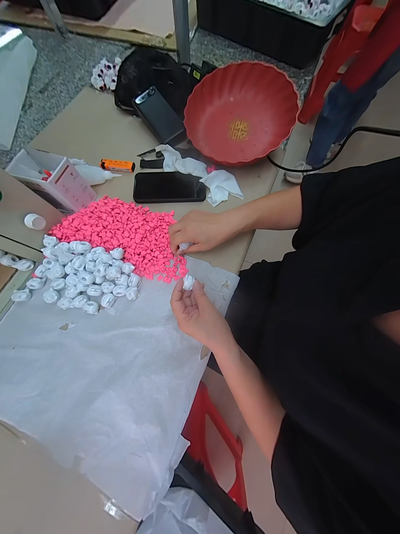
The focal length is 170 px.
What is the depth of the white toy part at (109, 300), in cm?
31.8
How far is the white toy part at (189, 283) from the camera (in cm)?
29.1
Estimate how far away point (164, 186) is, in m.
0.379
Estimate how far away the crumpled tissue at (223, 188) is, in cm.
37.7
